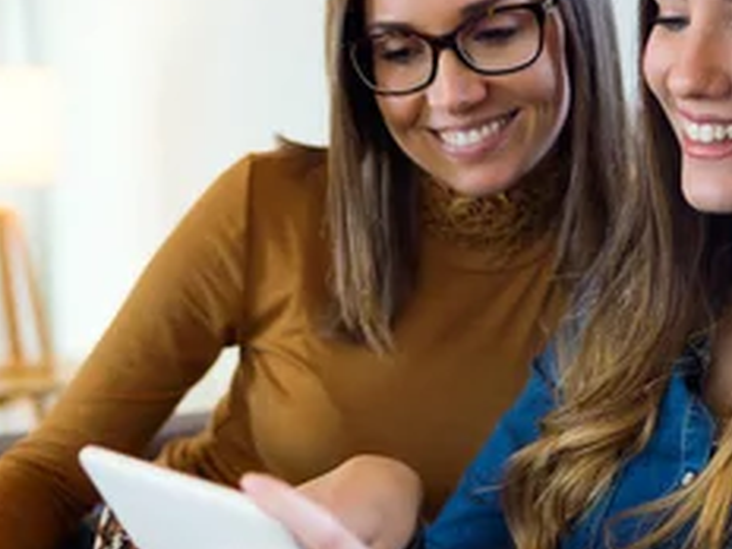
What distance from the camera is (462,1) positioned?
161 cm

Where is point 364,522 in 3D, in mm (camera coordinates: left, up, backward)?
(1, -173, -1240)

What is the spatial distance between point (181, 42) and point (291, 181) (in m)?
2.62

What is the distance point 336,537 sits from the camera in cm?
86

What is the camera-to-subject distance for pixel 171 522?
0.93m

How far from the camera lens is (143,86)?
4753mm

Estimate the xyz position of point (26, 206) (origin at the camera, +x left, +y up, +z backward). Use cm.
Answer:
(107, 21, -581)

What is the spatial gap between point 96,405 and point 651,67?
2.52 feet

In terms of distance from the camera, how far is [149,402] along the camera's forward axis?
178 cm

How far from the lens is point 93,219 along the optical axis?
5.33 m

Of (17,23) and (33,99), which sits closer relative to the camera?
(33,99)

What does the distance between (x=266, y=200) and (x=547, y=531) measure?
680mm

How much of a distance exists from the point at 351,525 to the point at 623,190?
522 mm

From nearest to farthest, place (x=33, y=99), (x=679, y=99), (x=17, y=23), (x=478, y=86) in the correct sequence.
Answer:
(x=679, y=99), (x=478, y=86), (x=33, y=99), (x=17, y=23)

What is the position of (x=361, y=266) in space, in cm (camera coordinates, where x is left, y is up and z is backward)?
(0, 1, -170)

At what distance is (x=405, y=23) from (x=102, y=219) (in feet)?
12.1

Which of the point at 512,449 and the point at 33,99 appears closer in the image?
the point at 512,449

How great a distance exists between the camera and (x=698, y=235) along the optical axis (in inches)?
49.8

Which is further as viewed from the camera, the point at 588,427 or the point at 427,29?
the point at 427,29

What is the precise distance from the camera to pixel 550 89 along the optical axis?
1648 millimetres

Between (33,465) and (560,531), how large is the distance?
2.16 ft

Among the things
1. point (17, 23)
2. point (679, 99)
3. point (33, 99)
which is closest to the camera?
point (679, 99)

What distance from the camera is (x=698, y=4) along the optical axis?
1.16 metres
